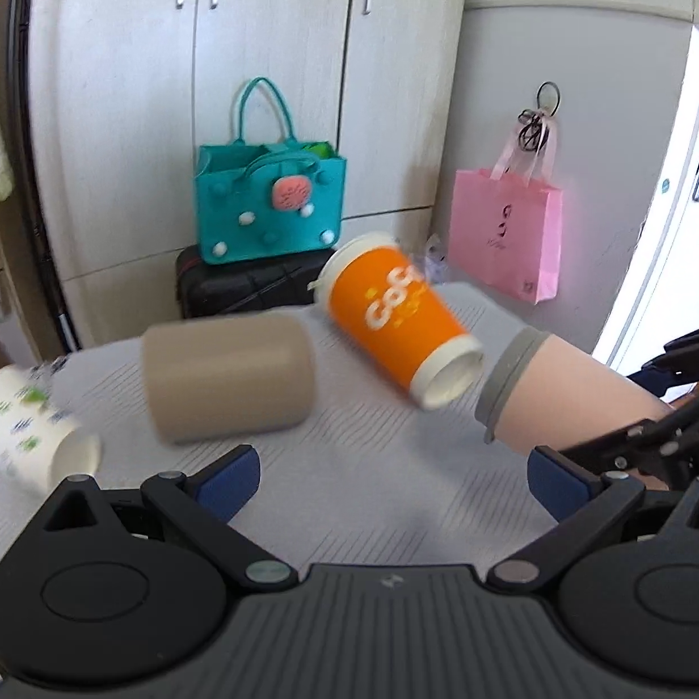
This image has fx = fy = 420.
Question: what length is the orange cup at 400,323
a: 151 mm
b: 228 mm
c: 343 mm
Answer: a: 151 mm

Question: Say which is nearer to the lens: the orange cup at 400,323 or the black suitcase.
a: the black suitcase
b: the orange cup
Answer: b: the orange cup

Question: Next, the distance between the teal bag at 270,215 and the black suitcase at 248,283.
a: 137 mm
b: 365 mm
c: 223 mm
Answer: a: 137 mm

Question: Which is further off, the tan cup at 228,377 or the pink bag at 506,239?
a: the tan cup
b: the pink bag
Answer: b: the pink bag

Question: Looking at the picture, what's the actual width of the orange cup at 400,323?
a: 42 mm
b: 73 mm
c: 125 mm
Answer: b: 73 mm

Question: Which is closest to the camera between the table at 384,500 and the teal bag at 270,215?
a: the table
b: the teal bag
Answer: a: the table

